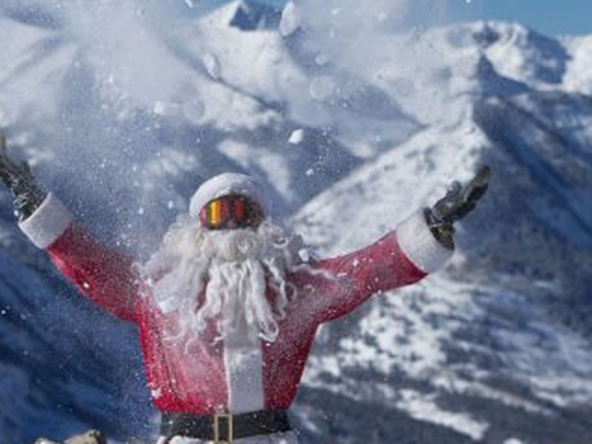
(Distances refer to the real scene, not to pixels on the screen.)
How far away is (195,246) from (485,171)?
69.3 inches

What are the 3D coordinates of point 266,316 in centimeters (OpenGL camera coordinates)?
(-17, -54, -834)

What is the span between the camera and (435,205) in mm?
8351

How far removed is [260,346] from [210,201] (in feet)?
3.20

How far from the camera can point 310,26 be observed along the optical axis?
13.6m

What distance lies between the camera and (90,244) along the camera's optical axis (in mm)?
8642

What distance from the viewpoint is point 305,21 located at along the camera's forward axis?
12.1 meters

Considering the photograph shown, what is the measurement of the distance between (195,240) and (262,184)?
0.75 meters

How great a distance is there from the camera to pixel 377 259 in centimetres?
843

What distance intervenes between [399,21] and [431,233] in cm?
812

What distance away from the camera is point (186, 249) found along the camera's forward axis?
8.60 metres

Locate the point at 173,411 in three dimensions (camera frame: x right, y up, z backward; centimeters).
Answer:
(-71, -110, -850)

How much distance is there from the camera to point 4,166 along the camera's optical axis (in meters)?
8.57

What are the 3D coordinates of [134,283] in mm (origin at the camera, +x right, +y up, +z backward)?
(-960, -364, -8679)

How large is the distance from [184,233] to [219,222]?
23 centimetres

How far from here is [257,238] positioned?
28.1ft

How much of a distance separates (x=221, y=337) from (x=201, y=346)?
13cm

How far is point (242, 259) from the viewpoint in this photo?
28.0ft
